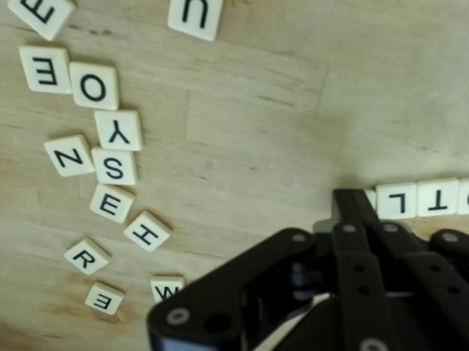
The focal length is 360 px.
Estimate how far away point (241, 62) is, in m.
0.147
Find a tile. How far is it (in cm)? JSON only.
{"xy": [67, 149], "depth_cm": 16.6}
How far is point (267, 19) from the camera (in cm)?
13.9
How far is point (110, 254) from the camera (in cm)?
20.2
